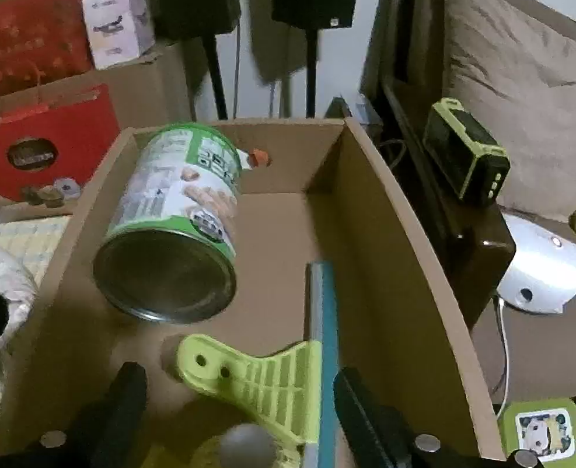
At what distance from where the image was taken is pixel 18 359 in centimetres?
13.7

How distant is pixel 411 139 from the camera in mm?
591

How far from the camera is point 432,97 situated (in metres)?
0.76

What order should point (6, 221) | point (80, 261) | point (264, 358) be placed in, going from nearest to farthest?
point (80, 261) < point (264, 358) < point (6, 221)

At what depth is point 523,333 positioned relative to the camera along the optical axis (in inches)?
18.83

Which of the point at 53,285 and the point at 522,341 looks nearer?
the point at 53,285

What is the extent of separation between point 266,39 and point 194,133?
2.495 ft

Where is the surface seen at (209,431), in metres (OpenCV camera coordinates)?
(-0.048, 0.126, 0.202)

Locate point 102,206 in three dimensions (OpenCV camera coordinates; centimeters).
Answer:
(-14.0, -2.4, 24.7)

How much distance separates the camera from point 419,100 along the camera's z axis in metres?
0.76

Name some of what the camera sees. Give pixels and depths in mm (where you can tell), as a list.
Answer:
- lime green plastic clip (250, 384): 217 mm
- cardboard box (372, 215): 279 mm
- brown sofa (541, 133)
- green lidded container (541, 434)
- green-labelled tin can (174, 233): 202 mm
- teal flat board (323, 384): 222 mm

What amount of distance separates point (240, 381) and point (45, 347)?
0.12m

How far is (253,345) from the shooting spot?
0.25m

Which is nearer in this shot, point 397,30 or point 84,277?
point 84,277

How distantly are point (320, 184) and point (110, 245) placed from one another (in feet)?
0.78

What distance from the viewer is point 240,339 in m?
0.26

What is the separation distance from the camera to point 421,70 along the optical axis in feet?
2.54

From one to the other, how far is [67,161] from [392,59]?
0.82 meters
